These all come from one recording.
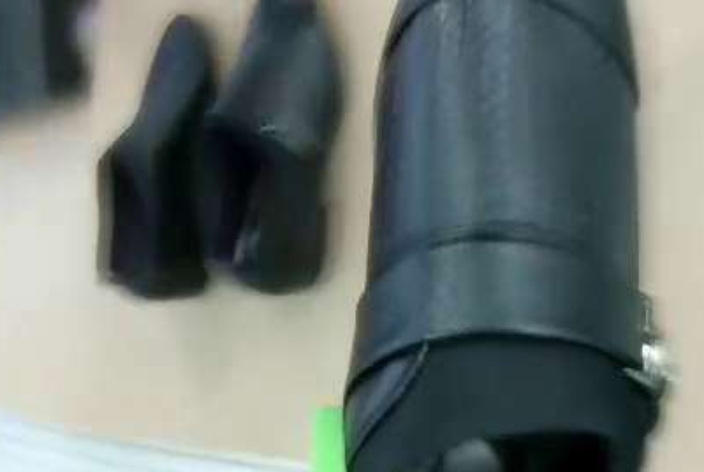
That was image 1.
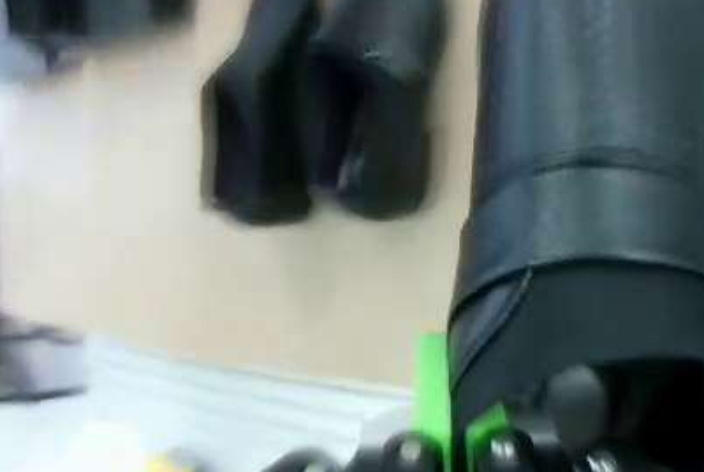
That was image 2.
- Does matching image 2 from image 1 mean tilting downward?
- yes
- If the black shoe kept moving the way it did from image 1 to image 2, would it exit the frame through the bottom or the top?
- the top
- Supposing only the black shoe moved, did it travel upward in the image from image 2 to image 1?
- no
